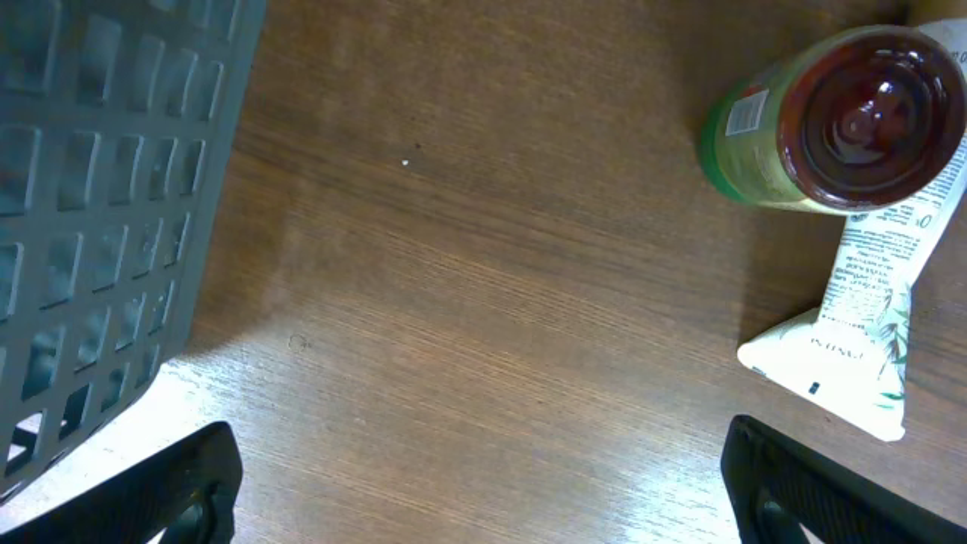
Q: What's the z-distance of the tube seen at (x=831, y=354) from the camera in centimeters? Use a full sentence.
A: In camera coordinates, the tube seen at (x=831, y=354) has a depth of 22.8 cm.
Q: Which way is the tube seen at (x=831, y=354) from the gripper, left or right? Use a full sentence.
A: To reach the tube seen at (x=831, y=354), the hand has to go right.
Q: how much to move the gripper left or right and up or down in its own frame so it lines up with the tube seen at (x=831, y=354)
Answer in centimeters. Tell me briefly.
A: The gripper should go 16.4 cm right and 6.2 cm down.
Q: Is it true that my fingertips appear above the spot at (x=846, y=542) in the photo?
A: Yes.
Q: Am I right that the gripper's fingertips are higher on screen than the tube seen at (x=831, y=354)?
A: No.
